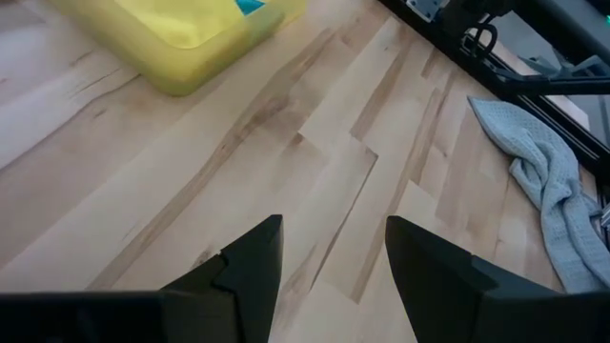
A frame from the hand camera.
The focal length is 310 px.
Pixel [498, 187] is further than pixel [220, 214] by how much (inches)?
About 6.3 inches.
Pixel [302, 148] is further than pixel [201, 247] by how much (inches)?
About 3.0 inches.
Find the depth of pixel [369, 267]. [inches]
About 11.0 inches.
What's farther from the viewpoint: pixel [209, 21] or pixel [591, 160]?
Pixel [591, 160].
